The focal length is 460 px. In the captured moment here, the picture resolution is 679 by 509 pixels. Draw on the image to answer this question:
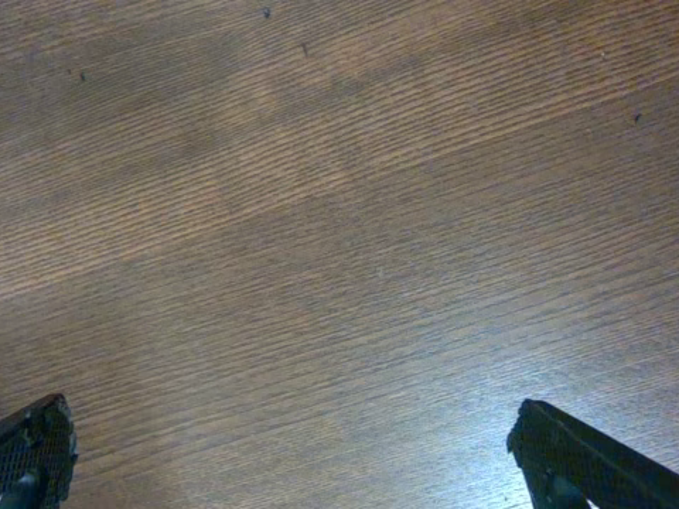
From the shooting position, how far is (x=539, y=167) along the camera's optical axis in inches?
9.07

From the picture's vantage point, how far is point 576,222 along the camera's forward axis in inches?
9.17

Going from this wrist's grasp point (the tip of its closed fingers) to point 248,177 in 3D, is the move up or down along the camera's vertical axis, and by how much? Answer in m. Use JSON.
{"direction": "up", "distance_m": 0.072}

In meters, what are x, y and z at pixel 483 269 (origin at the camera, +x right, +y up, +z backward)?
(0.069, -0.007, -0.230)

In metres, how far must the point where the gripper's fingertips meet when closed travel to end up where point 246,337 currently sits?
0.133

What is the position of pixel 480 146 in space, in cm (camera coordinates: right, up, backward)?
(6.7, 5.2, -22.8)

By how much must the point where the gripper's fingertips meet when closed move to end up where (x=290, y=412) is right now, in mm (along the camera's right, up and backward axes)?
(-15, -43, -131)

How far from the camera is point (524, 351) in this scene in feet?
0.766

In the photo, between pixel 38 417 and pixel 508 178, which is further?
pixel 508 178

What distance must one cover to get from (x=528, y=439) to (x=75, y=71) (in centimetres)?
23.8

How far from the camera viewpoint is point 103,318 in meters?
0.216

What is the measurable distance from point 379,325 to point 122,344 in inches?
5.01

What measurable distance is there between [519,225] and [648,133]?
0.247ft

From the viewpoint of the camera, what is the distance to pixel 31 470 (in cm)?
7.5

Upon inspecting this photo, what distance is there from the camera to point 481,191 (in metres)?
0.229

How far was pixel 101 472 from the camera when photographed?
0.219 m

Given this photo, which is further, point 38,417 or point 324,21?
point 324,21

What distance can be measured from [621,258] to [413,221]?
102 millimetres

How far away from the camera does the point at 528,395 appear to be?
0.234m

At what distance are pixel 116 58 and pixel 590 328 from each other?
0.871ft

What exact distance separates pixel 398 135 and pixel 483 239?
0.213ft

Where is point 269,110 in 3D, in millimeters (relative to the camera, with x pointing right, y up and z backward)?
(-34, 69, -219)

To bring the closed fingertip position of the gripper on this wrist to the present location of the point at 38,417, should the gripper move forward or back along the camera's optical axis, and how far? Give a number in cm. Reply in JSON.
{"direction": "back", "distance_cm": 1.7}

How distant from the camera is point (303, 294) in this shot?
0.223 metres
